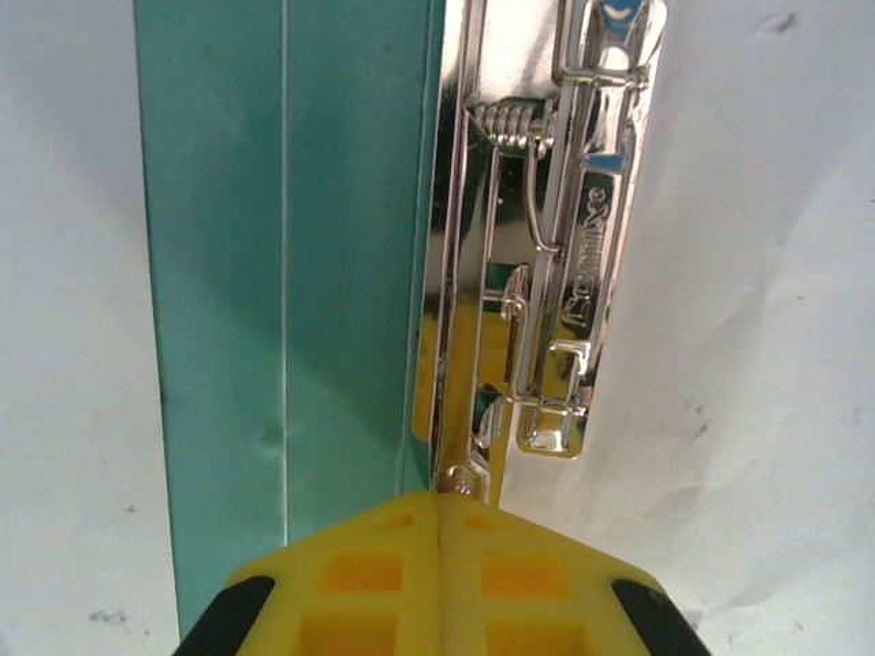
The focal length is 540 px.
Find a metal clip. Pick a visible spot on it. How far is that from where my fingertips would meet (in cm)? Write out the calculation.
Where the fingertips would meet: pixel (442, 520), depth ≈ 9.4 cm
Metal clip: pixel (544, 89), depth ≈ 7.0 cm
Forward = object depth - fingertip depth = 7.0 - 9.4 = -2.4 cm
Right of the fingertips ≈ 1.3 cm
Down from the fingertips ≈ -6.5 cm
Total distance = √(forward² + right² + down²) = √((-2.4)² + 1.3² + (-6.5)²) = 7.0 cm
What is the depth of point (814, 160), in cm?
8.0
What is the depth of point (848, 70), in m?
0.08
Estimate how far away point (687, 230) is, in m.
0.08
